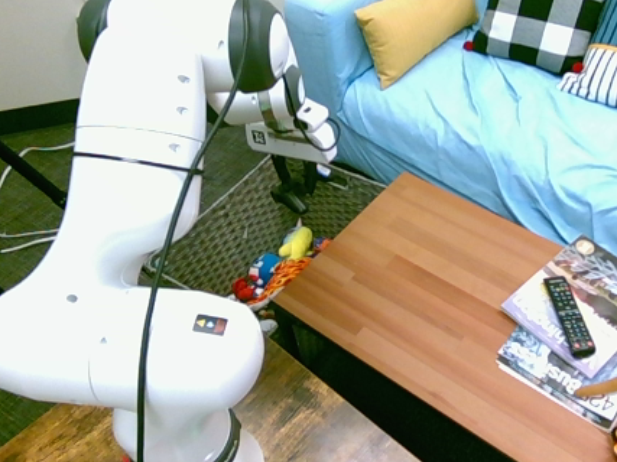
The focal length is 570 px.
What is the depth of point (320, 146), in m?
1.11
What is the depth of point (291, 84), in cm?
96.8
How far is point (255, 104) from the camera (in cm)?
96.7
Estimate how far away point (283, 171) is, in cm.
121.6
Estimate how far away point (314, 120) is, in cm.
108.0
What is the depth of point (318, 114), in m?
1.09
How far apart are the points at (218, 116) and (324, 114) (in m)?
0.21
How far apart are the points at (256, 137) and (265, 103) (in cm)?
22.2
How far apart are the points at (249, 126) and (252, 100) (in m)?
0.21
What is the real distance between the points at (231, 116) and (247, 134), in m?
0.21
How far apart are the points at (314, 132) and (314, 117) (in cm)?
2.7
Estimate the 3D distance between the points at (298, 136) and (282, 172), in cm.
12.1
